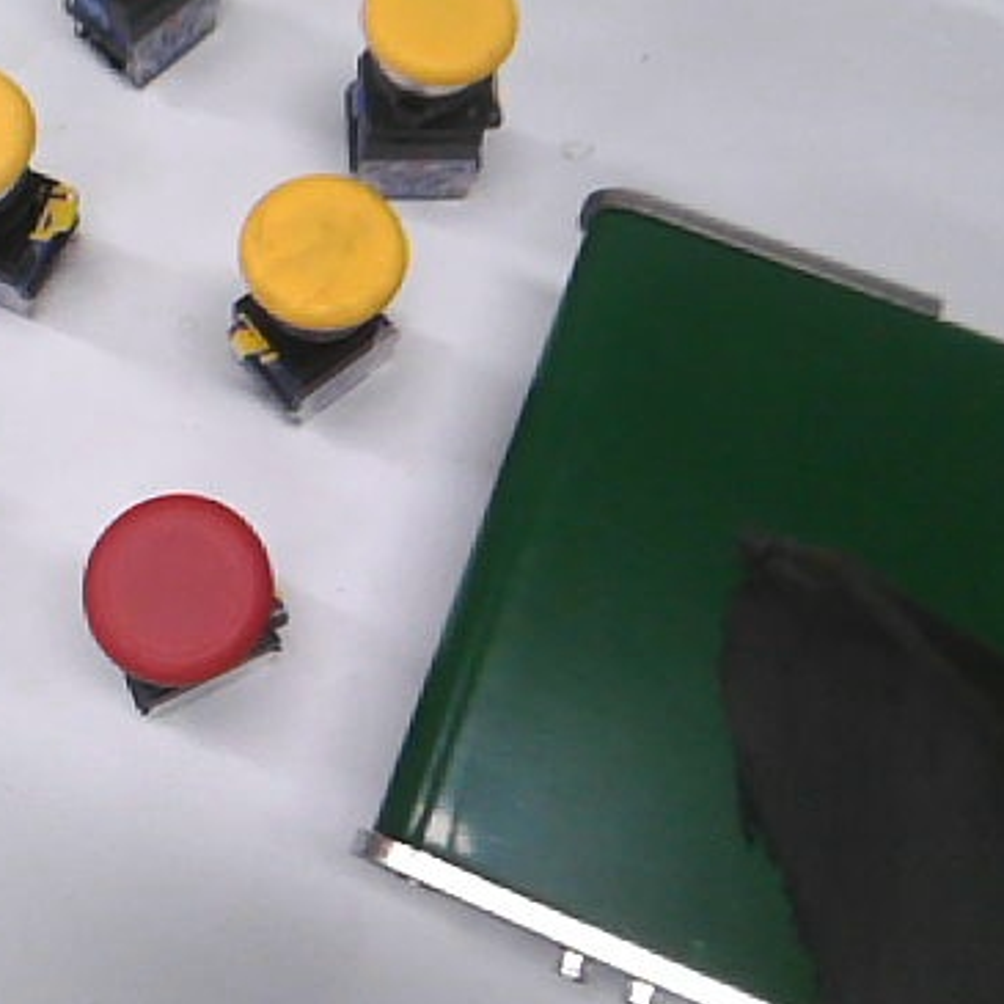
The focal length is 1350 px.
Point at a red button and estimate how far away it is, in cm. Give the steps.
Position in the image: (177, 587)
Opposite edges: (88, 620), (268, 560)
Apparent span = √((268 − 88)² + (620 − 560)²) = 190 px
Real span ≈ 3.8 cm
Depth = focal length × real span ÷ apparent span = 1350 × 3.8 ÷ 190 = 27.0 cm
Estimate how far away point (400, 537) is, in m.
0.349
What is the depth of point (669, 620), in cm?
28.1
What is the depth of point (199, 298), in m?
0.372
